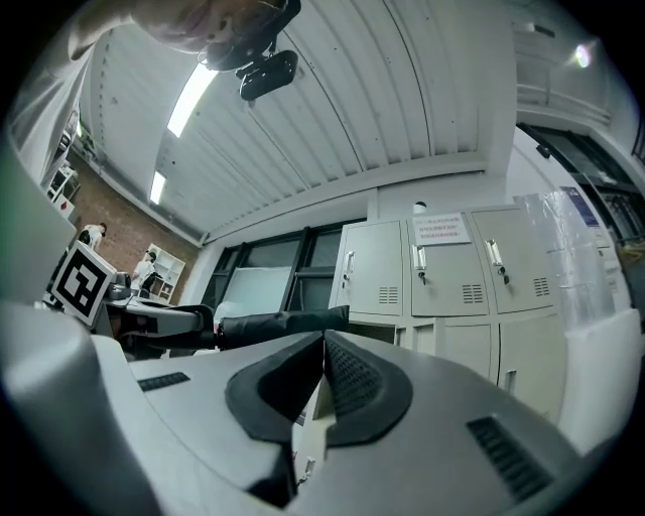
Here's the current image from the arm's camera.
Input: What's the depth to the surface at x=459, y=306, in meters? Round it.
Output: 0.37 m
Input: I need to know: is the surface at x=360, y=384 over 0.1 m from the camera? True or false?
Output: False
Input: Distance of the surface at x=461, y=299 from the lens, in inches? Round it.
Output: 15 in
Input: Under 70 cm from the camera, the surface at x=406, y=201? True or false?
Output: False
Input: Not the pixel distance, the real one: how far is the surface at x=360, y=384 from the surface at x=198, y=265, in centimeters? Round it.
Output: 475 cm
